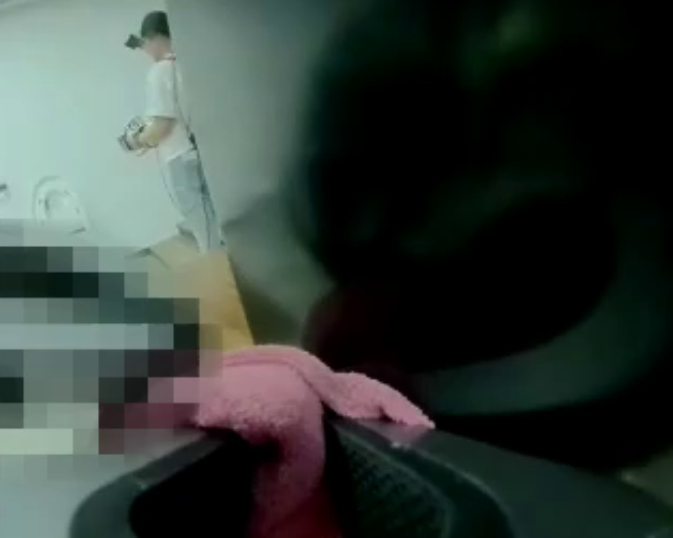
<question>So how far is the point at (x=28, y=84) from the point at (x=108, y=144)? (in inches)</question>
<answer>34.7 inches</answer>
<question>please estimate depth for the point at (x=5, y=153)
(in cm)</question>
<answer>171.7 centimetres</answer>
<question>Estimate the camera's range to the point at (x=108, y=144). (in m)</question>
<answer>2.337 metres</answer>
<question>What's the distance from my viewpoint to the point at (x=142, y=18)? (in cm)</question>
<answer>221.1 centimetres</answer>
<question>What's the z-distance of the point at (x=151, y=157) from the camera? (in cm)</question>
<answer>264.7 centimetres</answer>
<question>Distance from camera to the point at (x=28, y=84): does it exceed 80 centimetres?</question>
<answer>yes</answer>
